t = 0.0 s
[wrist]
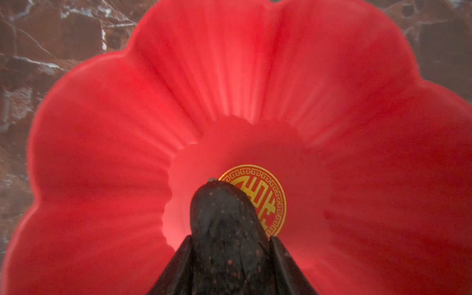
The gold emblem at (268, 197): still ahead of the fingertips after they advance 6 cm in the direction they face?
No
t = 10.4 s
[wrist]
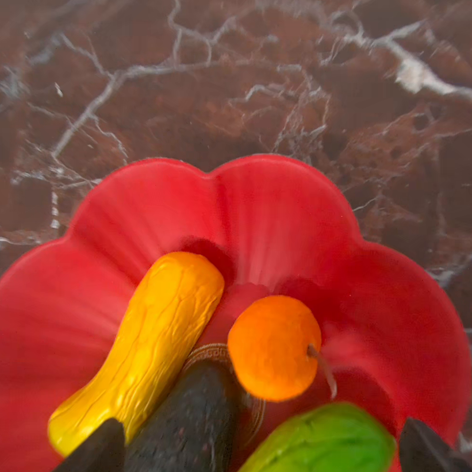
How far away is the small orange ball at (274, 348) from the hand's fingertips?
Roughly 6.4 cm
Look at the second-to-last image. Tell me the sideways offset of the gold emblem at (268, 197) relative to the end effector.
3.2 cm right
